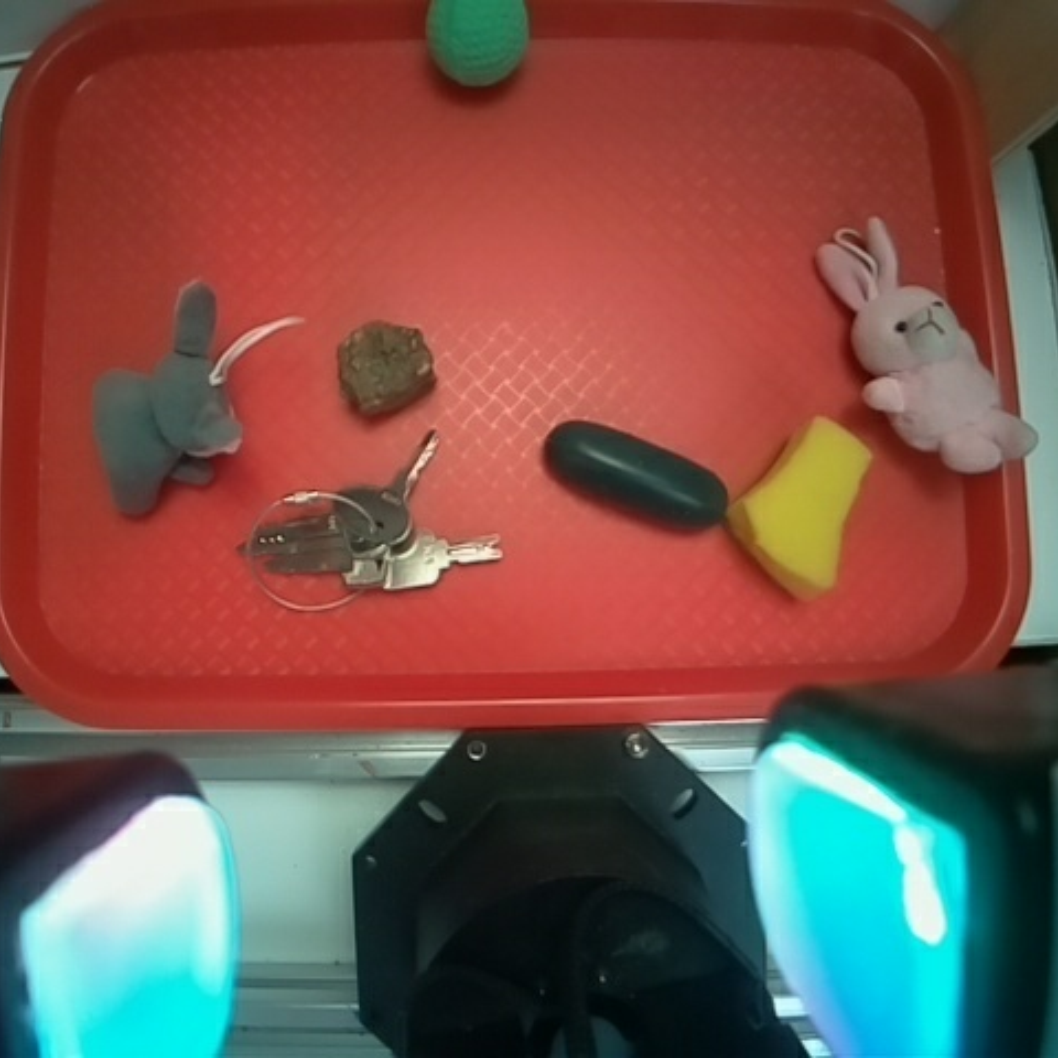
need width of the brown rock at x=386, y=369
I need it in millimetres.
About 36 mm
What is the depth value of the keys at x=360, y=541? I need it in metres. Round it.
About 0.28 m
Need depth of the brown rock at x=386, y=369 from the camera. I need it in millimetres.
About 266 mm
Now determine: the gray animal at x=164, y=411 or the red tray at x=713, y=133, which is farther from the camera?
The red tray
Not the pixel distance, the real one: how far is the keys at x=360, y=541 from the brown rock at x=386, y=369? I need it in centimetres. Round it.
About 7 cm
